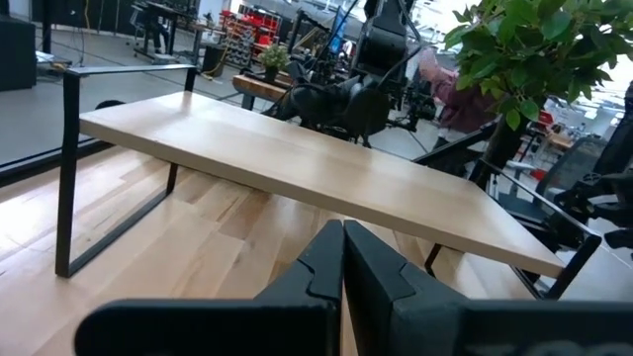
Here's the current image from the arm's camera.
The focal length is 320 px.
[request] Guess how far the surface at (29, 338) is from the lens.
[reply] The distance from the camera to the surface at (29, 338) is 9.2 inches.
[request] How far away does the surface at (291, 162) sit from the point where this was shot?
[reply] The distance between the lens and the surface at (291, 162) is 11.6 inches.
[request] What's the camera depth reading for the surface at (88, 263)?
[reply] From the lens, the surface at (88, 263) is about 12.2 inches away.
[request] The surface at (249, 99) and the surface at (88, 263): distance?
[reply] From the surface at (249, 99) to the surface at (88, 263) it is 73.0 inches.
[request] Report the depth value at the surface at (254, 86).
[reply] The distance between the lens and the surface at (254, 86) is 78.6 inches.
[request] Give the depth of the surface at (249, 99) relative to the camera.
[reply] The surface at (249, 99) has a depth from the camera of 80.6 inches.
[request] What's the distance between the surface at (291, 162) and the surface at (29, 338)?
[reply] The distance from the surface at (291, 162) to the surface at (29, 338) is 9.3 inches.
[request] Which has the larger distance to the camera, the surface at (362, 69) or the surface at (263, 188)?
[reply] Of the pair the surface at (362, 69) and the surface at (263, 188), the one farther out is the surface at (362, 69).
